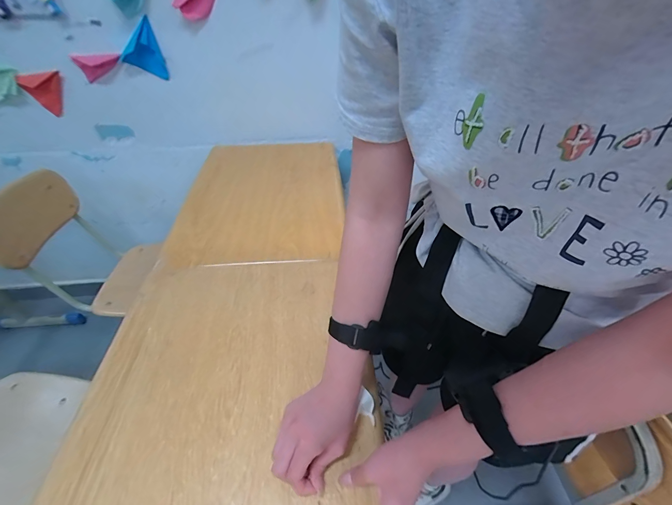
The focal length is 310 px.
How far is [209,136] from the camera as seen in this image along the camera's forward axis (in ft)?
4.050

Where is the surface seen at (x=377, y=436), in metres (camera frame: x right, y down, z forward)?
(0.052, 0.234, 0.391)

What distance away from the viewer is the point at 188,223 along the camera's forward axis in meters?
0.746

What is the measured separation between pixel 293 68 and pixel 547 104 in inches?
40.28

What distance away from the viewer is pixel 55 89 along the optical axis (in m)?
1.044

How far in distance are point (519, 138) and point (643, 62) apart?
5.8cm

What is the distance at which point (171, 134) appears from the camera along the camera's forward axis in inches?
47.19

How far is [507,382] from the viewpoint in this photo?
0.289 metres

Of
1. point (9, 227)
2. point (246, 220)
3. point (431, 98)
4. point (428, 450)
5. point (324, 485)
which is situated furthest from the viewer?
point (9, 227)

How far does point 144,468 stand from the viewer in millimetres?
371

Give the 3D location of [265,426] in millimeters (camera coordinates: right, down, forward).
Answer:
(-91, 226, 399)

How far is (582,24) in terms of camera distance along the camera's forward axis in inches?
5.79

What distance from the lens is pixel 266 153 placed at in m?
1.045

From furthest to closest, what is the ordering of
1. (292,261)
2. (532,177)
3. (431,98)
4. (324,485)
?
(292,261) → (324,485) → (431,98) → (532,177)

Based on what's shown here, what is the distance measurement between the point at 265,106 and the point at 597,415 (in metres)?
1.222

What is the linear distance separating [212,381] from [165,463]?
103 mm

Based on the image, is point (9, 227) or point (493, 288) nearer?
point (493, 288)

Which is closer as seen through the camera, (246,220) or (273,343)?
(273,343)

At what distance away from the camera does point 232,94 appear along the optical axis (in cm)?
112.1

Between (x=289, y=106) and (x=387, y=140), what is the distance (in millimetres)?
1000

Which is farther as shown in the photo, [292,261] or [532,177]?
[292,261]

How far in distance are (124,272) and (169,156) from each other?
49.0 cm

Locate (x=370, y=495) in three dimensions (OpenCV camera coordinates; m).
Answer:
(0.039, 0.275, 0.348)
